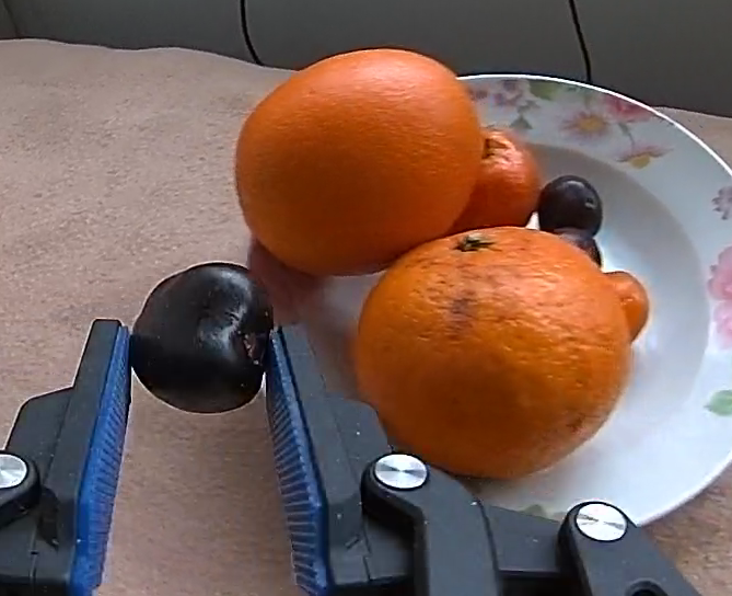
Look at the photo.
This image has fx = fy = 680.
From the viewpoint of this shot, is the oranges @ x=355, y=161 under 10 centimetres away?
no

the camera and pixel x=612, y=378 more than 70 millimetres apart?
yes

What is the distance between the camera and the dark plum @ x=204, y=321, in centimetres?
11.3

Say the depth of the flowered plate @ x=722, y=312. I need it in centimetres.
19.9

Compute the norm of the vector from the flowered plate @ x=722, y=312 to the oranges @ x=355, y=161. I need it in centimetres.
13.1

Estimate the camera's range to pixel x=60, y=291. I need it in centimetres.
24.1

